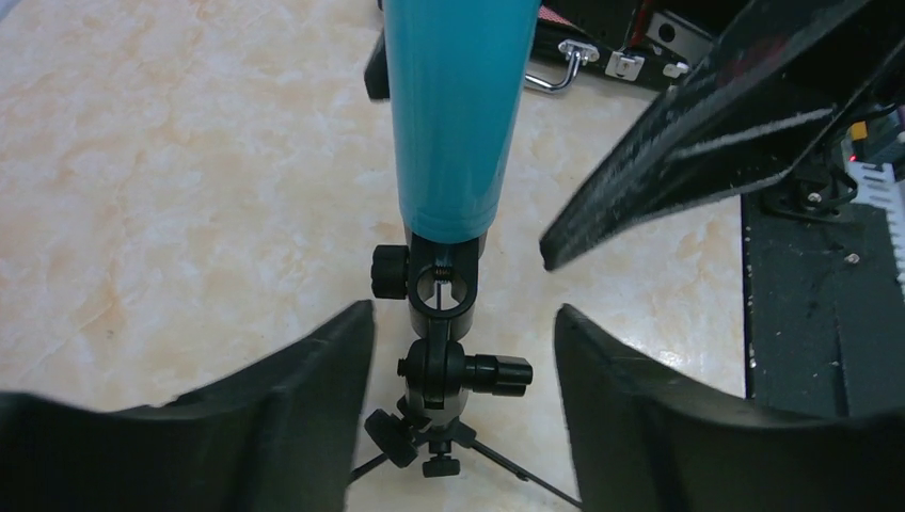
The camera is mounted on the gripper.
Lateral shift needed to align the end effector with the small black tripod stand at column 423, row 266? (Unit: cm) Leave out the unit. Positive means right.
-1.2

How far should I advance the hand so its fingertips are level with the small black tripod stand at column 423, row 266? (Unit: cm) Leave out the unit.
1.0

